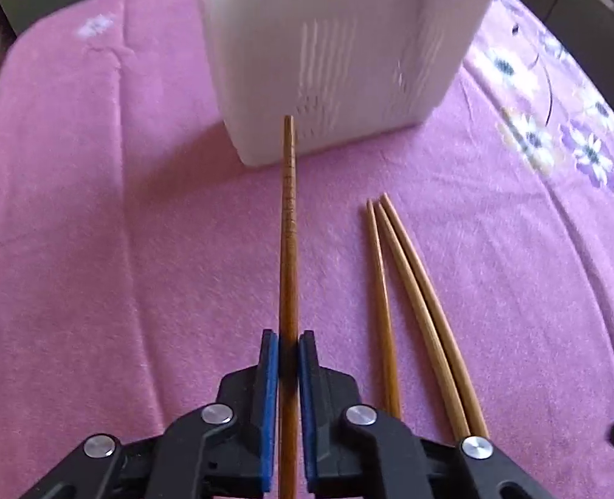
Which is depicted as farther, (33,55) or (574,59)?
(574,59)

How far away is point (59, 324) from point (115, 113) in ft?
0.473

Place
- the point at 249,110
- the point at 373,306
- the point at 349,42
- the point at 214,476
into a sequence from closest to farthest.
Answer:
1. the point at 214,476
2. the point at 349,42
3. the point at 249,110
4. the point at 373,306

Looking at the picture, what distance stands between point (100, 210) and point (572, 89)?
16.49 inches

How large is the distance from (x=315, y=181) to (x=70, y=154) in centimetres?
16.2

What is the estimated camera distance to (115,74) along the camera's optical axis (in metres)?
0.236

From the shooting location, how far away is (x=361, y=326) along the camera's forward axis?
17.9 centimetres

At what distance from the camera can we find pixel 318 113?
0.181 metres

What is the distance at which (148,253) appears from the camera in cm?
18.5

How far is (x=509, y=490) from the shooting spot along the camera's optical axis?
0.055 metres

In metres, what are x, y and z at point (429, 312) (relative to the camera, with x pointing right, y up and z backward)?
(0.063, -0.032, -0.184)

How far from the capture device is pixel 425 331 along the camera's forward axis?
0.584 feet

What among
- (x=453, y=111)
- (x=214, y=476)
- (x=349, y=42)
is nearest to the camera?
(x=214, y=476)

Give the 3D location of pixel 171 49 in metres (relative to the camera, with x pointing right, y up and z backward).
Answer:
(-0.103, 0.157, -0.248)

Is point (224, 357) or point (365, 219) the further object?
point (365, 219)

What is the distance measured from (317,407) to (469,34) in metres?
0.188

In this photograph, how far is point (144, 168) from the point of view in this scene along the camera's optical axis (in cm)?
20.4

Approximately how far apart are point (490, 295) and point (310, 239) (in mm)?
106

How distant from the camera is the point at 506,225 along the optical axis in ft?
0.685

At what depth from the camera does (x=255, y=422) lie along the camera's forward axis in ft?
0.261

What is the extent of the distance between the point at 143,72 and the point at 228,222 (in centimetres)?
14.8

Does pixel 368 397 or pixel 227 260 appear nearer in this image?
pixel 368 397

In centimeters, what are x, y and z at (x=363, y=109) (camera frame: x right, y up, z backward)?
(3.2, 7.6, -19.3)
